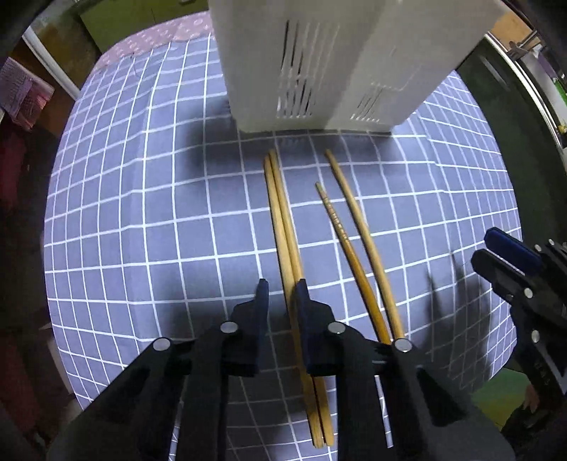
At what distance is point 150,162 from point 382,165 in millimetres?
185

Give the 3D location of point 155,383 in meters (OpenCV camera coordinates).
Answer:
(-0.038, 0.045, 0.045)

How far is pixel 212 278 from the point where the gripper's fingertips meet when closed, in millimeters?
45

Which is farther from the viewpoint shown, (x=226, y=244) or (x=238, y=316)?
(x=226, y=244)

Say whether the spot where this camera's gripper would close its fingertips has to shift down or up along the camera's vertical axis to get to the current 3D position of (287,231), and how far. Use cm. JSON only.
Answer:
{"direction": "up", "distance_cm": 3.6}

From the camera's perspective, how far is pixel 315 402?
12.3cm

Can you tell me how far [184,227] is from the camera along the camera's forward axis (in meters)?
0.139

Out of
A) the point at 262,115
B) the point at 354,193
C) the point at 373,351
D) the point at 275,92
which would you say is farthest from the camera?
the point at 354,193

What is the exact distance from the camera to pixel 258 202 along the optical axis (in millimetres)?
145

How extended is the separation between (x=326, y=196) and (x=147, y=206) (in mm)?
130

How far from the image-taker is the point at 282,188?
14.5cm

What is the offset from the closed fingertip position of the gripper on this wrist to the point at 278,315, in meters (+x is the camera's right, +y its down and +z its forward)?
(-0.001, 0.019, 0.005)

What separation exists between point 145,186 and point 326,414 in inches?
8.71

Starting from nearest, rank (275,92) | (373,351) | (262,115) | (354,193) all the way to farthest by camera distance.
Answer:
(373,351) < (275,92) < (262,115) < (354,193)

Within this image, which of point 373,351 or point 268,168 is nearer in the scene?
point 373,351

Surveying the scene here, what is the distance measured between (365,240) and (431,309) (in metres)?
0.088

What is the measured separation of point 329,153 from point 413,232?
0.296 ft

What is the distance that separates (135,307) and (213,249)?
0.255ft

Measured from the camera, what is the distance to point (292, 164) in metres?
0.150

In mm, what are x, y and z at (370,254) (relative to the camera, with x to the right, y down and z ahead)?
(62, 15, 143)

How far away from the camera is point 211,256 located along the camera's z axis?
0.138 meters

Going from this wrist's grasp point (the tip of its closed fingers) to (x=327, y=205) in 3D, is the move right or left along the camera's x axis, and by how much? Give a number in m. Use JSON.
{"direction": "right", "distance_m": 0.032}

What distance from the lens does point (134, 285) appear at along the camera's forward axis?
130 mm

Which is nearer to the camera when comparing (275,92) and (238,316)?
(238,316)

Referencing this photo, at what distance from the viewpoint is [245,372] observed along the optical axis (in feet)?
0.203

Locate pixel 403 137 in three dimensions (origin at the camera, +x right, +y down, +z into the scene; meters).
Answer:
(0.111, -0.087, 0.161)

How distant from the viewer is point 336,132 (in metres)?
0.156
